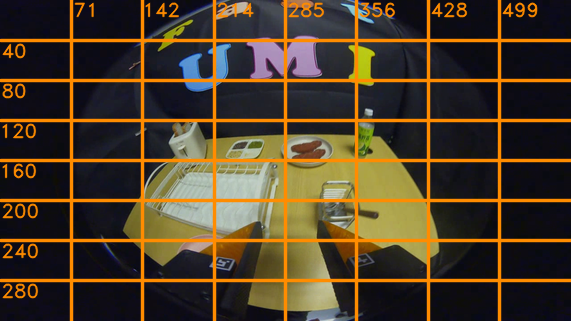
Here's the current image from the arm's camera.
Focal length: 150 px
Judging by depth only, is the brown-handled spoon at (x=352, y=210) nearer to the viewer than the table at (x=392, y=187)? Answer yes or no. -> yes
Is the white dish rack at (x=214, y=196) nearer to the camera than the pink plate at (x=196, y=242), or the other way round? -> the pink plate
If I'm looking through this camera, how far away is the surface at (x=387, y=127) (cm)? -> about 76.6 centimeters
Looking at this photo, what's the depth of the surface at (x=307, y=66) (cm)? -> about 53.8 centimeters
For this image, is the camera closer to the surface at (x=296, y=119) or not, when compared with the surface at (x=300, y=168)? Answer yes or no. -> no
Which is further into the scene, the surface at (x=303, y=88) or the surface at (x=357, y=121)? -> the surface at (x=357, y=121)
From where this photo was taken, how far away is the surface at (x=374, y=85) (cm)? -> about 57.9 centimeters
